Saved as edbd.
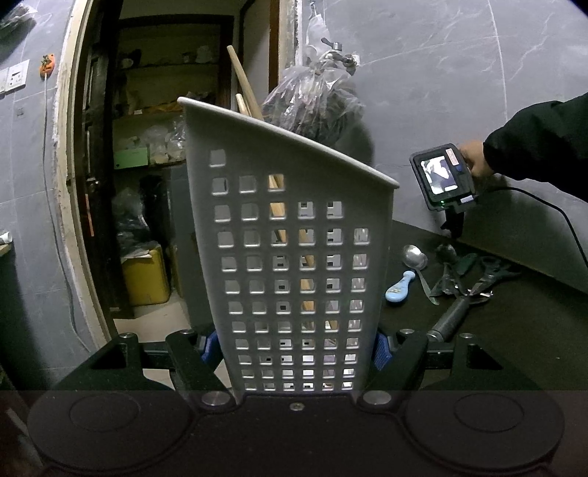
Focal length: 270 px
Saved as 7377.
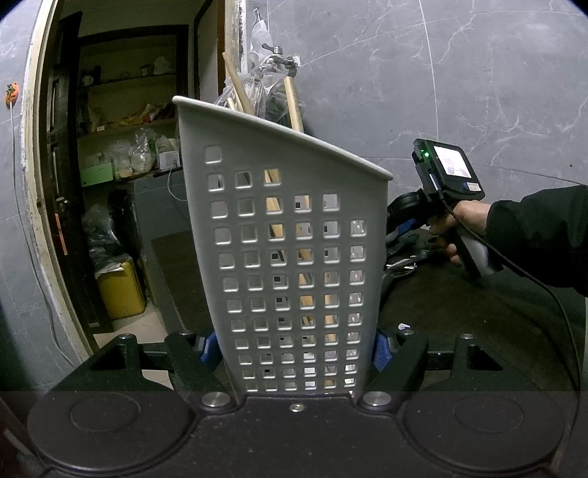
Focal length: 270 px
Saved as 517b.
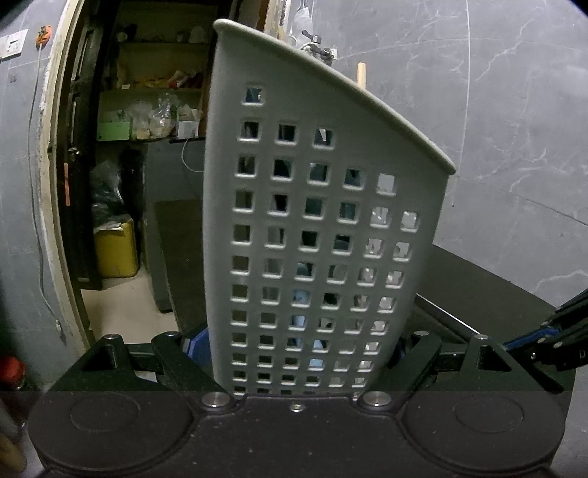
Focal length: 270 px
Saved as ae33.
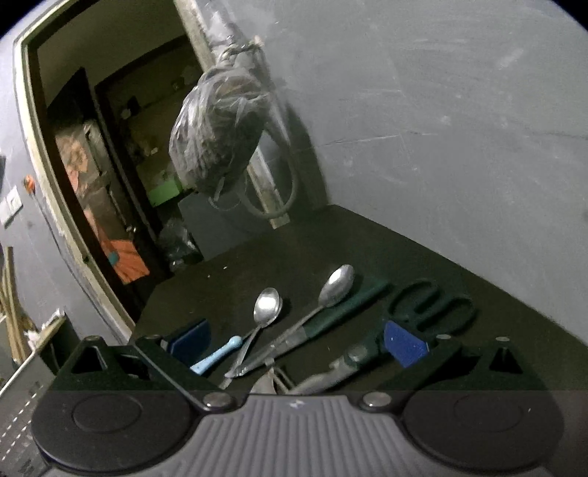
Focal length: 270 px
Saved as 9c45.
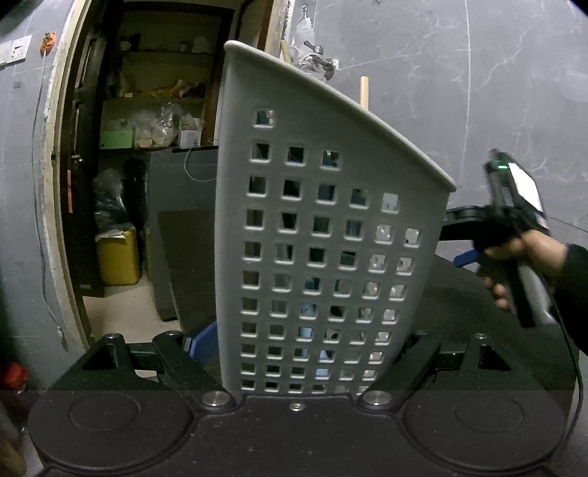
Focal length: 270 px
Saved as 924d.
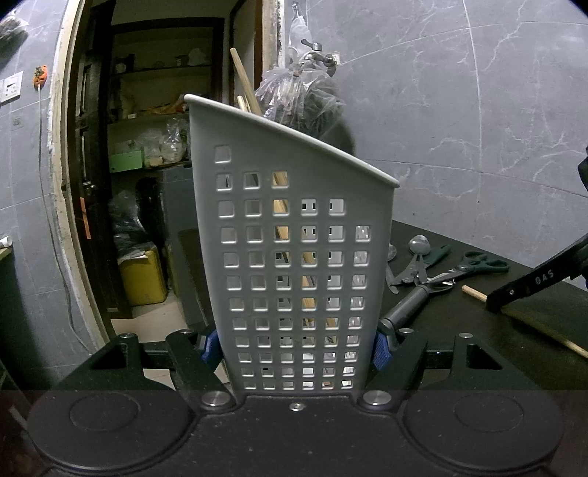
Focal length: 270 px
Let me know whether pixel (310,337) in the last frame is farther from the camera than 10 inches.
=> No
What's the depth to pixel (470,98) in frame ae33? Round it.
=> Approximately 6 inches
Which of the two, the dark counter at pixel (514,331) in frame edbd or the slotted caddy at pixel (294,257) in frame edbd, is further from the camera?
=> The dark counter
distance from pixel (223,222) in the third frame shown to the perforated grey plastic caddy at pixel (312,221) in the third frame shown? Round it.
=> Approximately 1 inch
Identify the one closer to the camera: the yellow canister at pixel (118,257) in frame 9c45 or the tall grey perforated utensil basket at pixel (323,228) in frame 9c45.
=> The tall grey perforated utensil basket
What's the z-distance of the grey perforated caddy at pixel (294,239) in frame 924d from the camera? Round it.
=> Approximately 4 inches
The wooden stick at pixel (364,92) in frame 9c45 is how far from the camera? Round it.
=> Approximately 8 inches
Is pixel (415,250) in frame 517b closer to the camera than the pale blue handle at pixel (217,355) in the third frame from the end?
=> Yes
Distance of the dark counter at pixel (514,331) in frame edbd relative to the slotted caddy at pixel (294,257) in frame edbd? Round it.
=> Approximately 11 inches
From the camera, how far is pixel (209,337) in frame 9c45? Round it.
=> Approximately 4 inches
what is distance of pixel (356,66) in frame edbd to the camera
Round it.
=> Approximately 26 inches
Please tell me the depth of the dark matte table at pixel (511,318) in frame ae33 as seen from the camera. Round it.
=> Approximately 7 inches
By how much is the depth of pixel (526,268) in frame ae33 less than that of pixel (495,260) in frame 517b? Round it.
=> 9 inches
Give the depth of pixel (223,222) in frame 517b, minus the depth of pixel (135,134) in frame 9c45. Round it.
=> -60 inches
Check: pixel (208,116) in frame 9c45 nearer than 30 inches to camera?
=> No
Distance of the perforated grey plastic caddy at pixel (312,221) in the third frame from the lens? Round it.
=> Approximately 3 inches
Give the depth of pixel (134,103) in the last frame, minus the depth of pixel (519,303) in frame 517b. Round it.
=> 47 inches
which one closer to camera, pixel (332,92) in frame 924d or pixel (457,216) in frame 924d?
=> Pixel (457,216) in frame 924d
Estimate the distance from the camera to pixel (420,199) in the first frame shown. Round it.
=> Approximately 23 inches
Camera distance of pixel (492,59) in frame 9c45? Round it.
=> Approximately 13 inches
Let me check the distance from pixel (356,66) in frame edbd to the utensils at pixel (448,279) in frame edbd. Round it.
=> Approximately 27 inches
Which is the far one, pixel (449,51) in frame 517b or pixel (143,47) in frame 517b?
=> Pixel (143,47) in frame 517b
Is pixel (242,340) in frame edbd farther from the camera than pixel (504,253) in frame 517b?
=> No
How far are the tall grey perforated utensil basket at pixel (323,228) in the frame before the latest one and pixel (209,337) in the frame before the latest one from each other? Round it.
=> Approximately 3 inches
